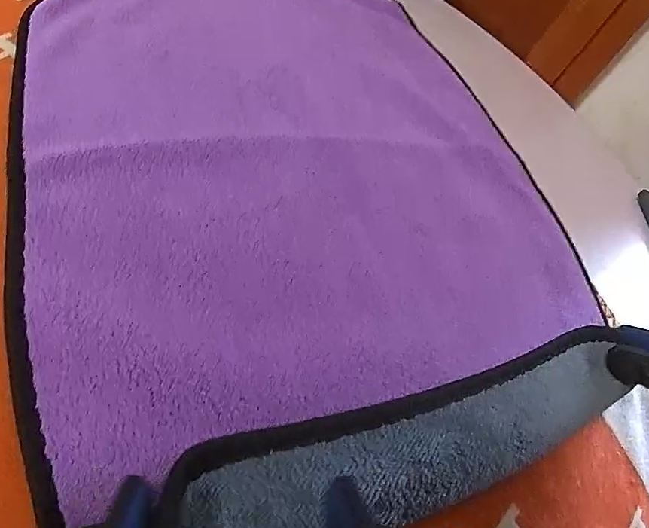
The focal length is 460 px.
Next, the distance between the point at x=324, y=145 and the point at x=434, y=356. [inches] Digits only.
4.2
How far from the camera would you say the point at x=434, y=356 is (inches)? Digits only.
6.8
What's the z-distance of the point at x=94, y=276 from the camera (inches)? Digits only.
5.5
